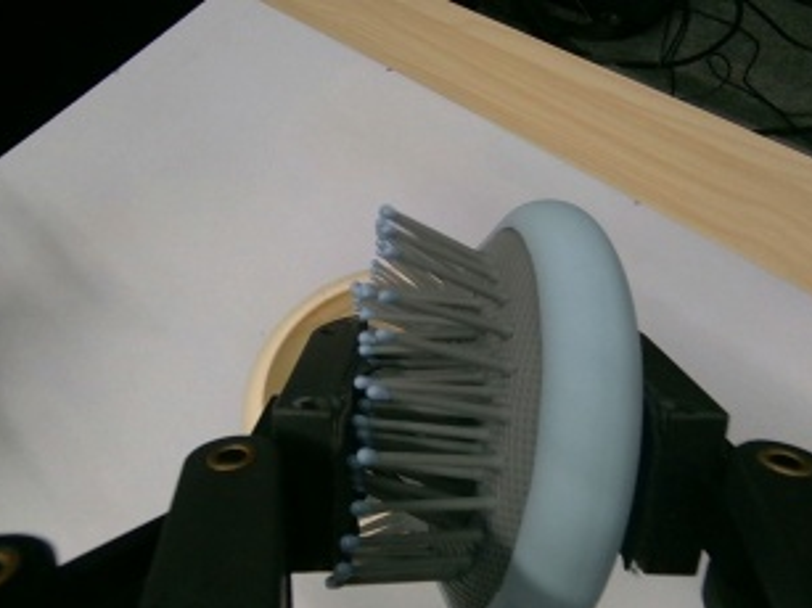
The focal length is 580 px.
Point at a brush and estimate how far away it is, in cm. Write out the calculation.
Pixel: (495, 424)
Edge pixels: (359, 403), (638, 426)
Apparent size = sqrt((638 - 359)^2 + (426 - 403)^2) = 280 px
Physical size ≈ 3.7 cm
Distance = focal length * physical size / apparent size = 580 * 3.7 / 280 = 7.7 cm
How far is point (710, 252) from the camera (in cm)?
29.6
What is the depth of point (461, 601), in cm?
8.1
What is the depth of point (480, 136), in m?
0.36
